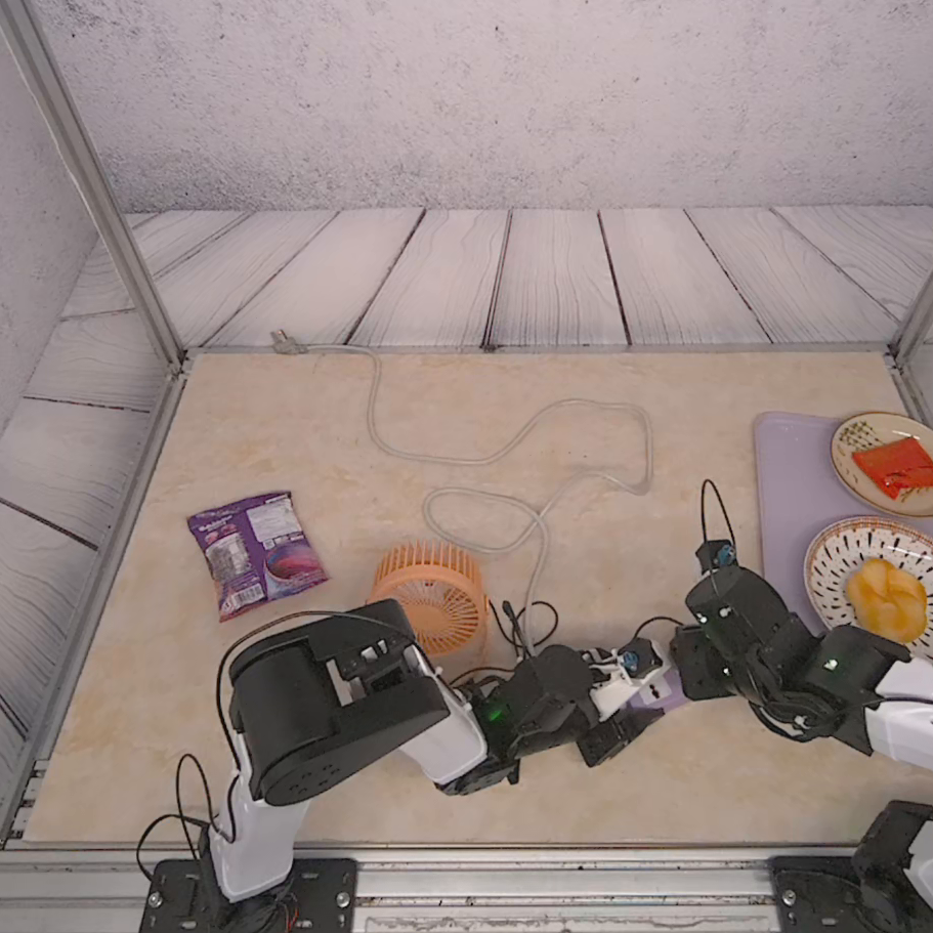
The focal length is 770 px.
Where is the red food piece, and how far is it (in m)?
(899, 466), 1.059 m
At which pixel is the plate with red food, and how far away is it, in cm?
(897, 465), 105.9 cm
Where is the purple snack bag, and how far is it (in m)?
(259, 550), 0.974 m
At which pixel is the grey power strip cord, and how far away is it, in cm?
(463, 511), 104.5 cm
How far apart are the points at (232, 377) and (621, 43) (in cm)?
74.8
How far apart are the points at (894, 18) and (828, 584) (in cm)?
67.0
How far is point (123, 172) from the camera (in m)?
1.03
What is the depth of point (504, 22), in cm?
89.2
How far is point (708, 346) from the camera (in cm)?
126.5
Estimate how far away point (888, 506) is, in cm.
102.7
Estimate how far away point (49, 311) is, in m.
0.96
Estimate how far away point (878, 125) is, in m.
0.99
